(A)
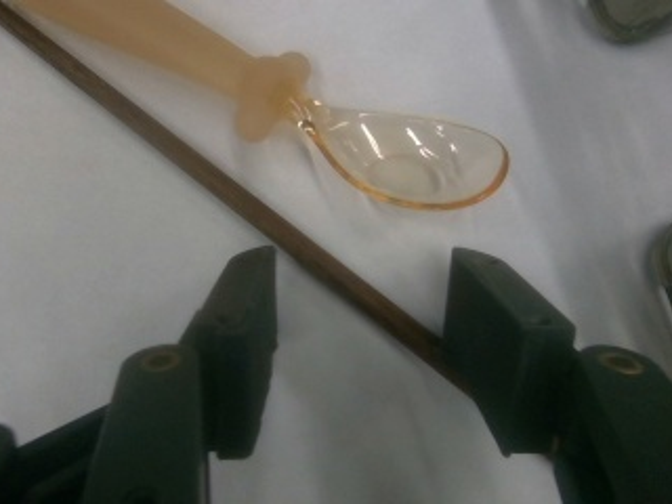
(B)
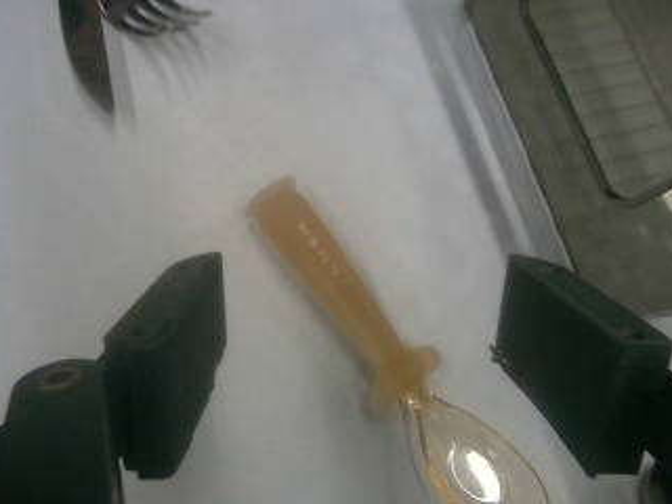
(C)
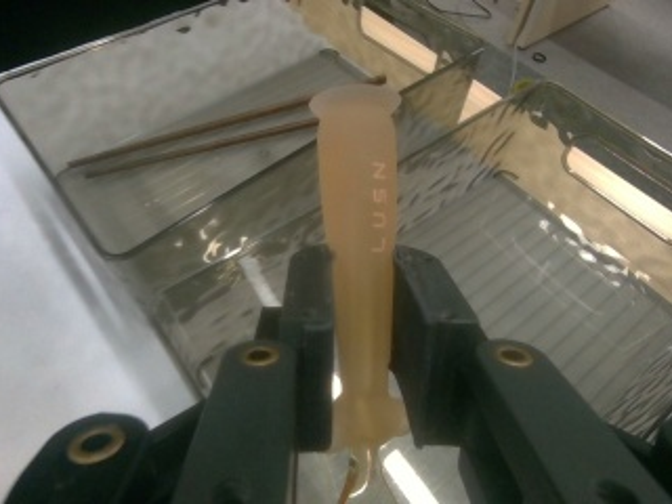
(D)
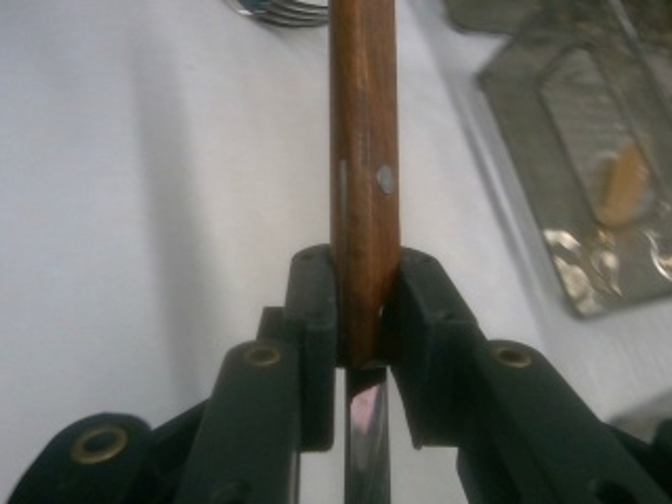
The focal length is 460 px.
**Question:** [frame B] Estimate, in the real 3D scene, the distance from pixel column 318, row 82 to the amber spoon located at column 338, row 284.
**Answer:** 8.5 cm

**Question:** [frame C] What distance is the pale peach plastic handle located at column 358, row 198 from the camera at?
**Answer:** 8.2 cm

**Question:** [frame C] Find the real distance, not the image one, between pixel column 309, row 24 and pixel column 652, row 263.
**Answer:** 31.4 cm

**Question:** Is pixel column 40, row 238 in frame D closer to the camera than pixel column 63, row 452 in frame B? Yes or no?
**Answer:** no

